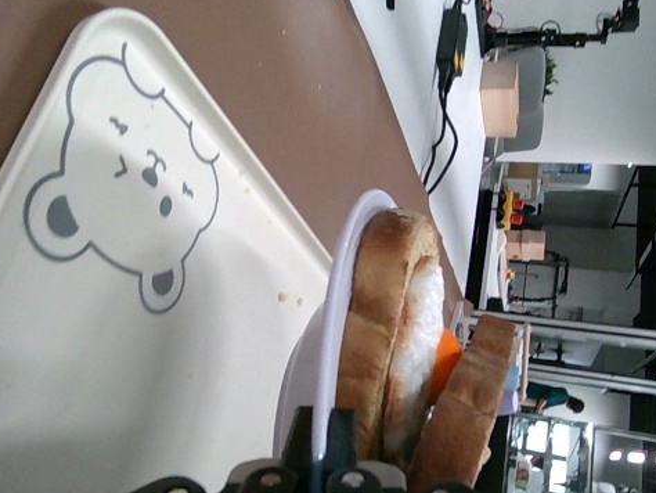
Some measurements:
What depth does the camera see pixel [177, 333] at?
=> 0.296 m
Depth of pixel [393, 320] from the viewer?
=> 0.181 m
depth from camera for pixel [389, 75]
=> 0.644 m
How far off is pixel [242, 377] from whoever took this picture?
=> 0.365 m
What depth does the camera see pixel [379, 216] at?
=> 0.204 m
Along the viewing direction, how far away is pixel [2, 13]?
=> 0.195 m
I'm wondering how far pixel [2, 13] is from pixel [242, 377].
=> 0.247 m
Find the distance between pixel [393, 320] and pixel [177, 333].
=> 0.156 m
